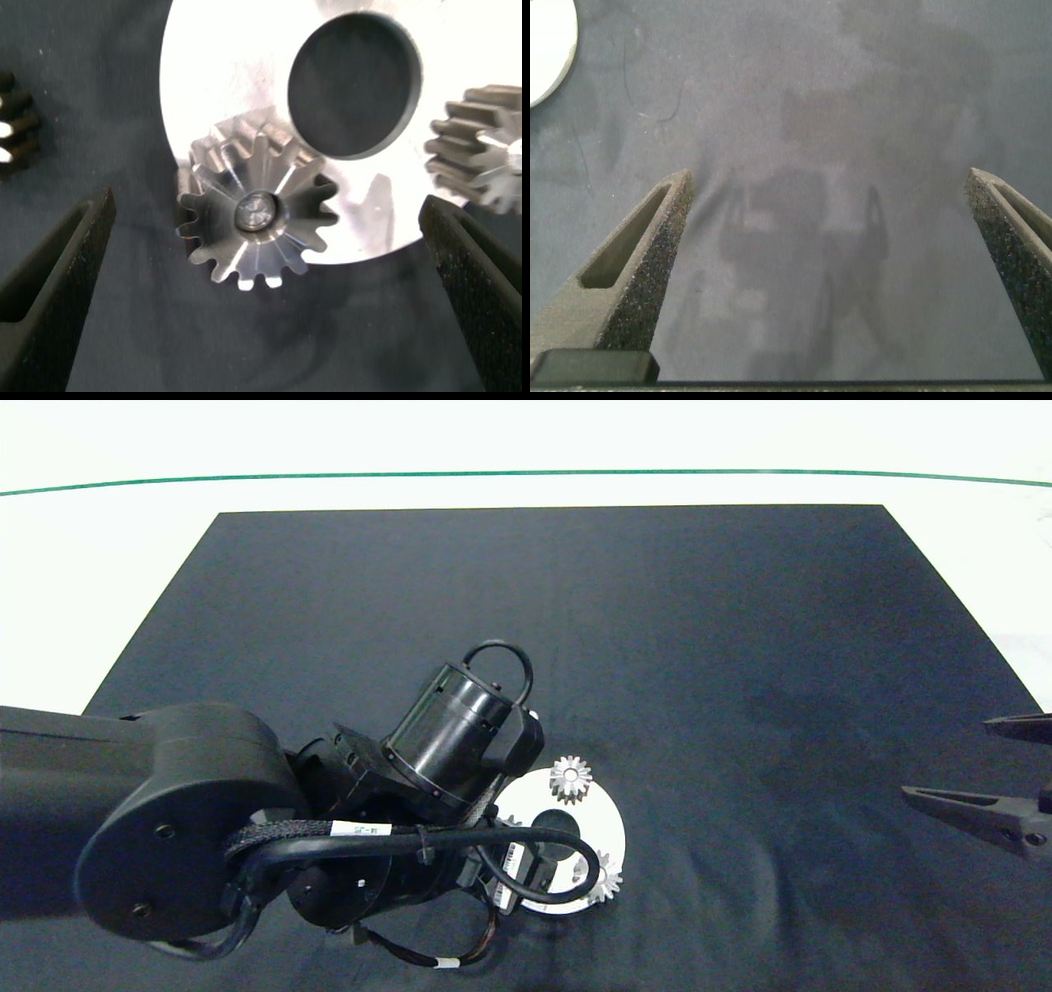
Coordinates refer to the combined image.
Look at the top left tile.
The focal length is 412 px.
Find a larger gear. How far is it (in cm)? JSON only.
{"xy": [257, 211], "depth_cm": 12.6}
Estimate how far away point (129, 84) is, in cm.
14.1
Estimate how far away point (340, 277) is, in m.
0.182
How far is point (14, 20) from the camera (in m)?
0.130
